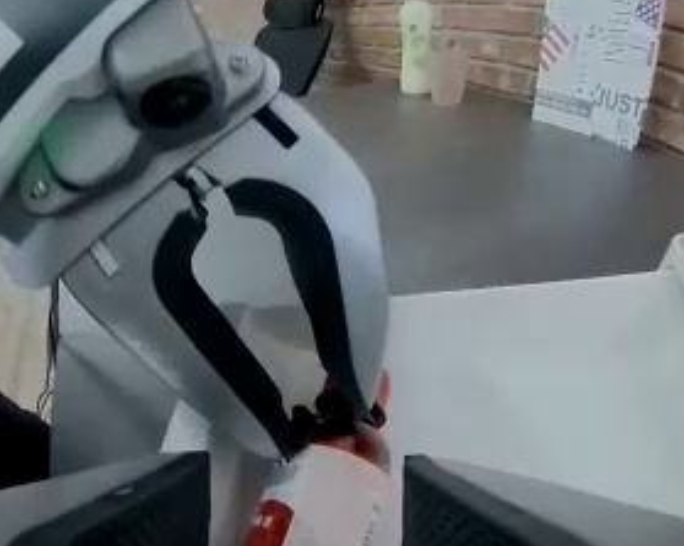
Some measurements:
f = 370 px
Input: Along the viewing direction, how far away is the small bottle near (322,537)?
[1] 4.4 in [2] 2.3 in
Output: [1] 4.4 in
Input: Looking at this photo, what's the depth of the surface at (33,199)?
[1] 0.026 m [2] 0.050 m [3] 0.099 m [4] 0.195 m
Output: [3] 0.099 m
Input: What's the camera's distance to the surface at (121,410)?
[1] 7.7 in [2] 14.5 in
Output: [1] 7.7 in
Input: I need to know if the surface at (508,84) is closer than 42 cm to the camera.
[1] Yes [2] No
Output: [2] No
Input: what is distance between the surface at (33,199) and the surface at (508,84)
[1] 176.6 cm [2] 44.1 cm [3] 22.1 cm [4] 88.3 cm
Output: [4] 88.3 cm
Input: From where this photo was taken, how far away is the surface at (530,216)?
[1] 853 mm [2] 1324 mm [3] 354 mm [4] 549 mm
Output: [3] 354 mm
